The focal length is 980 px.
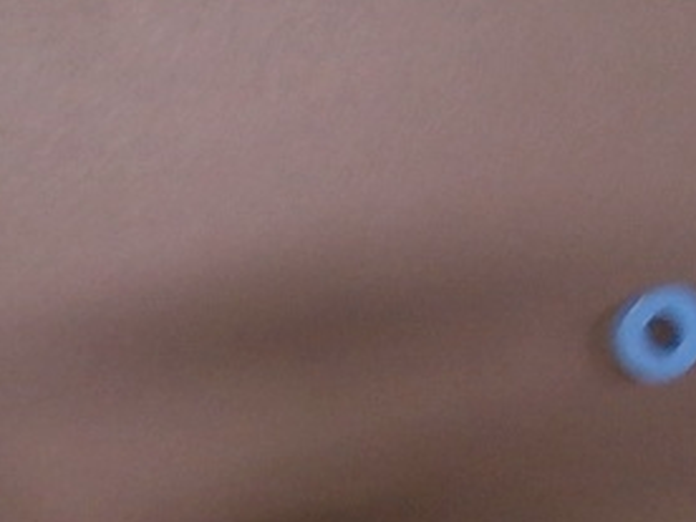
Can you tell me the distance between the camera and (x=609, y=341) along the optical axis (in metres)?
0.274

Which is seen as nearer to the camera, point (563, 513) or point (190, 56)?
point (190, 56)

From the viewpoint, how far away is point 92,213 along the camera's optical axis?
25.6cm

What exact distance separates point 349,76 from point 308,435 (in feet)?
0.314

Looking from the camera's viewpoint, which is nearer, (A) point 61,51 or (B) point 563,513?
(A) point 61,51

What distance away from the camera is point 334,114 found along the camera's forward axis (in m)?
0.261

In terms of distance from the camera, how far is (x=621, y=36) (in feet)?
0.875

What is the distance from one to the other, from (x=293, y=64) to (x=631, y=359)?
0.120 meters

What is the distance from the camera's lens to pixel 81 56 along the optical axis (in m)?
0.253

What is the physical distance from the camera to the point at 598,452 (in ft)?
0.905

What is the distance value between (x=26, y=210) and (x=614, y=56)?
0.519 ft

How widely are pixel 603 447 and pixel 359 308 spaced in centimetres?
8.0

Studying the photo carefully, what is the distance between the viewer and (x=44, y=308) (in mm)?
256

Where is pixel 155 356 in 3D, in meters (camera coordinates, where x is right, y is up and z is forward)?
(-0.052, -0.026, 0.260)

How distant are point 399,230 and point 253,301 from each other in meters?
0.043

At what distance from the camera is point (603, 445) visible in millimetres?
276

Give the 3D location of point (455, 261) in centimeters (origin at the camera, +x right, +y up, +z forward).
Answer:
(2.8, -0.1, 26.7)

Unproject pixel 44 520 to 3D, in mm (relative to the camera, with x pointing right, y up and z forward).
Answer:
(-84, -72, 260)

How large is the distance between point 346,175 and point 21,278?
3.55 inches

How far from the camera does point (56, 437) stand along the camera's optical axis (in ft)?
0.850
